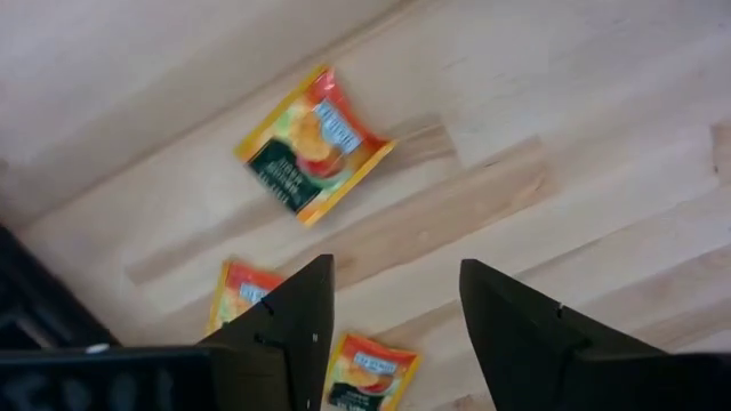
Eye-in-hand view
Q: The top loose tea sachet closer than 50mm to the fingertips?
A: No
